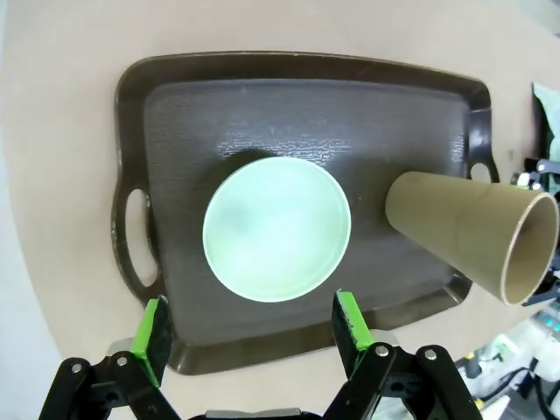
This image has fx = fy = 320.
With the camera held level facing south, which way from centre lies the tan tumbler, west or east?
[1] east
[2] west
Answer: [2] west
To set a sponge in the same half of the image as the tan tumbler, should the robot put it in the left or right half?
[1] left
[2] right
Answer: [2] right
